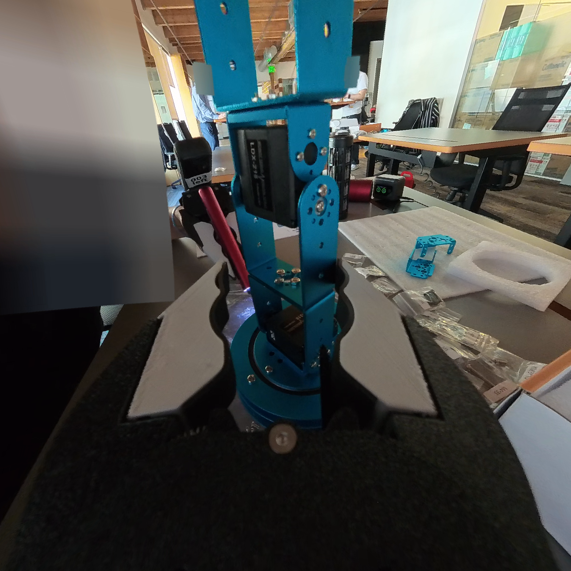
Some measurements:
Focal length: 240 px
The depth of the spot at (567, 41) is 112.5 inches.
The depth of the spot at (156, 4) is 184.8 inches.
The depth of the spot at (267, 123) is 3.8 inches.
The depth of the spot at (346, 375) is 2.7 inches.
